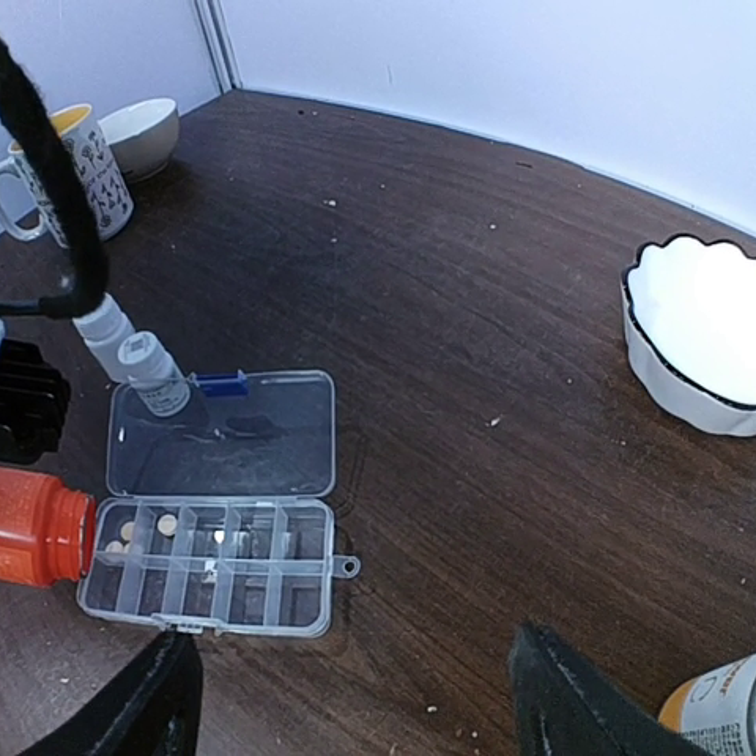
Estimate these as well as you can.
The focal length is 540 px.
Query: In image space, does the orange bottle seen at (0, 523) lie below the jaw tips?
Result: No.
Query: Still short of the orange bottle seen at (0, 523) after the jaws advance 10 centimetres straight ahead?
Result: No.
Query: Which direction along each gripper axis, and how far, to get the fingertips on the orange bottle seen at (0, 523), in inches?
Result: It's 5.8 inches left, 1.8 inches down and 3.2 inches forward in the gripper's frame.
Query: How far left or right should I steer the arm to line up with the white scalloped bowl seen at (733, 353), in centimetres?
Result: About 24.1 centimetres right, I think.
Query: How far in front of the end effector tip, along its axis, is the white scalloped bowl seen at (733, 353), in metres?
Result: Approximately 0.196 metres.
